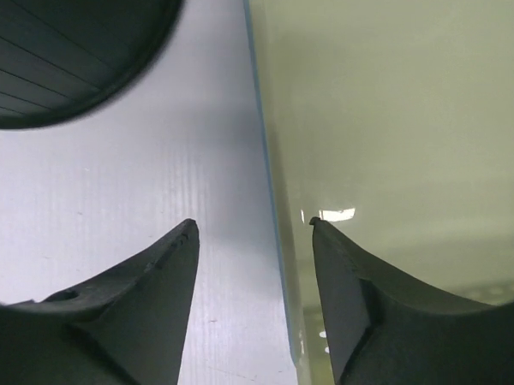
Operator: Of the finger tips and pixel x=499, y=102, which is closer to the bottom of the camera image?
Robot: The finger tips
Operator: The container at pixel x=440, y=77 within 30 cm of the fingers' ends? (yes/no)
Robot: Yes
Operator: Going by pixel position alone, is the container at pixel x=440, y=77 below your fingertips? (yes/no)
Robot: No
